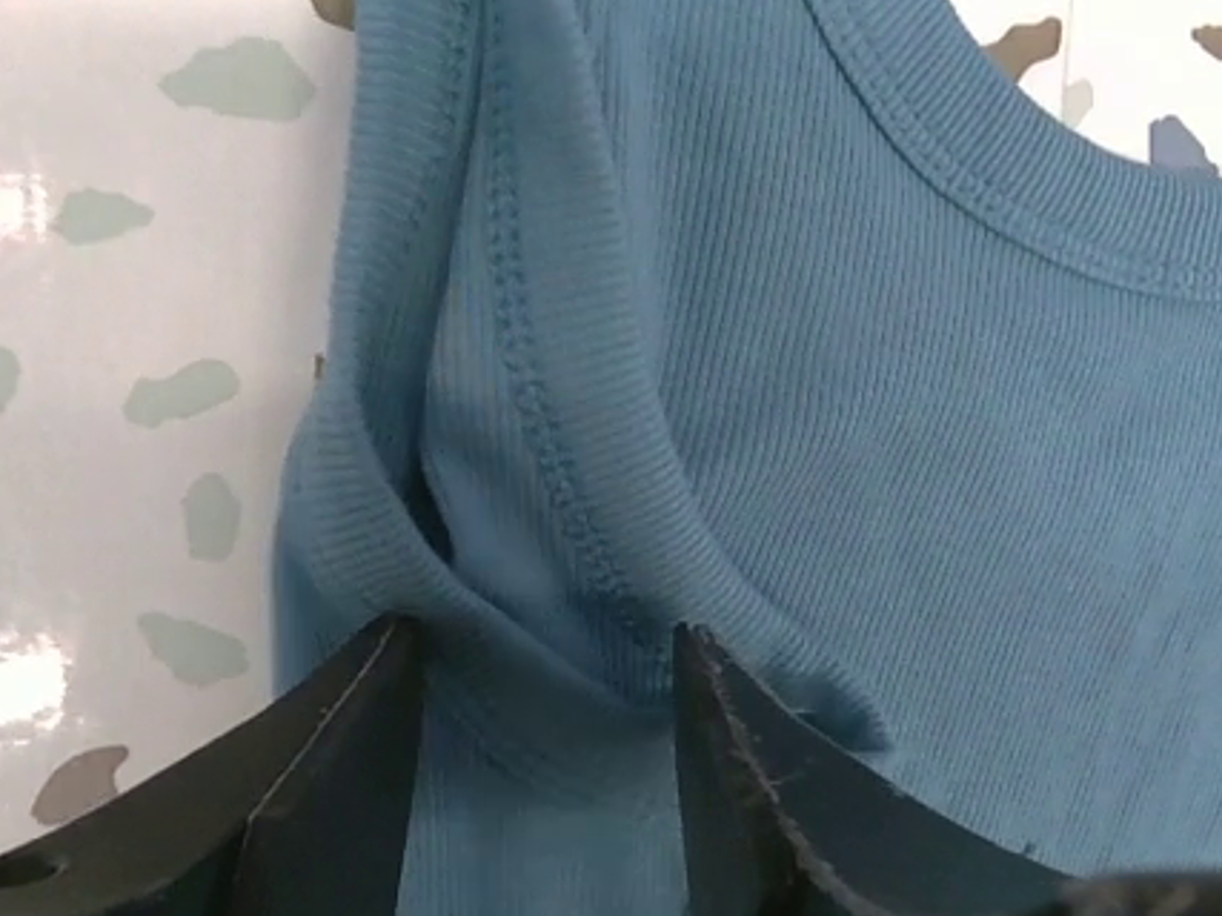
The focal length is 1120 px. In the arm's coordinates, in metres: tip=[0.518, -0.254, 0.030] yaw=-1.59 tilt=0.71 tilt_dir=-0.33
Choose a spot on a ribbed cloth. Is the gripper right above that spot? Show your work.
Ribbed cloth: pixel (1080, 465)
Going straight down, the gripper lands at: (540, 638)
Error right in the picture: about 0.091 m
Error up in the picture: about 0.019 m
Picture right, in the arm's axes = (cos(yaw), sin(yaw)) = (cos(-1.59), sin(-1.59)) = (-0.019, -1.000)
Picture up, in the arm's axes = (-sin(yaw), cos(yaw)) = (1.000, -0.019)
Move = error right * picture right + error up * picture up = 0.091 * (-0.019, -1.000) + 0.019 * (1.000, -0.019) = (0.017, -0.091) m
Goal = tip + move = (0.518, -0.254) + (0.017, -0.091) = (0.535, -0.345) m
Distance to move = sqrt(0.017^2 + (-0.091)^2) = 0.093 m
Lined up (within 0.02 m)? 0.093 >= 0.02, so no
